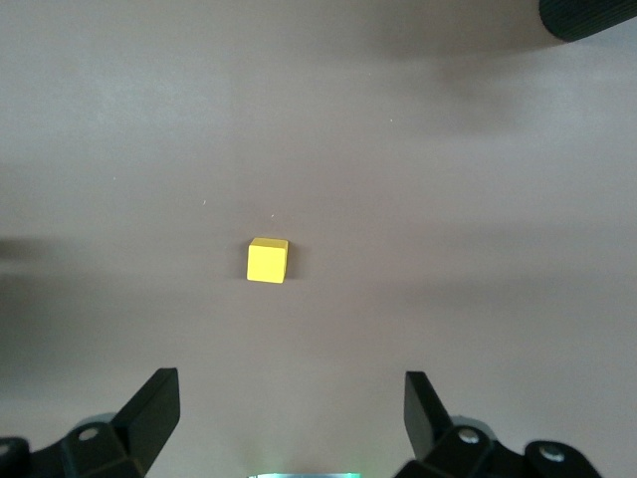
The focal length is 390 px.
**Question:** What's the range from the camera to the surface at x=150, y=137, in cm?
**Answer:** Its depth is about 53.1 centimeters.

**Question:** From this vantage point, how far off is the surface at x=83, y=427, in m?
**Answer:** Looks like 0.126 meters.

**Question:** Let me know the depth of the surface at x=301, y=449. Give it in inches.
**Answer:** Its depth is about 25.5 inches.

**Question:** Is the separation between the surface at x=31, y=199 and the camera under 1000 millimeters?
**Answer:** Yes

